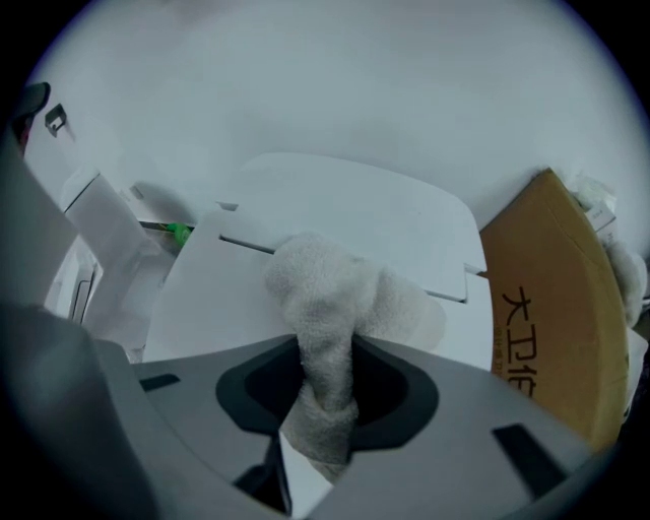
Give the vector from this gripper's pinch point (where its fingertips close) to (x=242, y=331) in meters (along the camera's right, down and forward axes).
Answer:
(-0.069, 0.010, 0.012)

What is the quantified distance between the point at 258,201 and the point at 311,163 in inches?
4.47

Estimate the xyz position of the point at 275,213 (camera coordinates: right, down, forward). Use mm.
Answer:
(-63, -56, 175)

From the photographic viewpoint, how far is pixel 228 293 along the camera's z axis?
0.132 m

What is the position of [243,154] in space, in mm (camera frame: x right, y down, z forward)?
(-218, -271, 319)

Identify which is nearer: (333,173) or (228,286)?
(228,286)

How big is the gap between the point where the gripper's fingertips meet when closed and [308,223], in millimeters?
115

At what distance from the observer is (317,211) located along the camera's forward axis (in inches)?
7.07

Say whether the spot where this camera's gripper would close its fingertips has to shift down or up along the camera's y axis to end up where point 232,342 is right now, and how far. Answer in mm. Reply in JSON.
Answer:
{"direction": "down", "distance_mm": 20}

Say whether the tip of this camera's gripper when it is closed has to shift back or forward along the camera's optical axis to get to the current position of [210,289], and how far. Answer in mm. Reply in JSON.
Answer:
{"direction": "forward", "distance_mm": 25}

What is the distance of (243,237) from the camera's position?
0.160 meters

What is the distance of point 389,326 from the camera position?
10.5 centimetres

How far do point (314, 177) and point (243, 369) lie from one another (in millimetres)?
231

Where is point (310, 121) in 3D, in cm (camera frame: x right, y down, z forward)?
(-3.5, -27.5, 24.1)

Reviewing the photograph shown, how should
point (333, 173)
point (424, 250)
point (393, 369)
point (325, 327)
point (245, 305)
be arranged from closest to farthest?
point (393, 369) → point (325, 327) → point (245, 305) → point (424, 250) → point (333, 173)

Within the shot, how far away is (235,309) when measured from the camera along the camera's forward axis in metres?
0.126

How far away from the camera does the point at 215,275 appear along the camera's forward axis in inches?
5.45

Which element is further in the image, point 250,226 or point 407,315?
point 250,226

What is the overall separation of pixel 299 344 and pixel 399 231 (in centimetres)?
16.2

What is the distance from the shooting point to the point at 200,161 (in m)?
0.337

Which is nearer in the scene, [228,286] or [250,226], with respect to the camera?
[228,286]

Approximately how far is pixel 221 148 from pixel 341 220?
1.335ft

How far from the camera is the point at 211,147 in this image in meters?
0.298

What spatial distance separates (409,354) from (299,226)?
0.153 m

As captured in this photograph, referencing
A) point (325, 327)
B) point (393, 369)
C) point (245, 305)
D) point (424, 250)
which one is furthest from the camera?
point (424, 250)

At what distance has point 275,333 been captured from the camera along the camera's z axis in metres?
0.120

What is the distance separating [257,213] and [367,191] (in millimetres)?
150
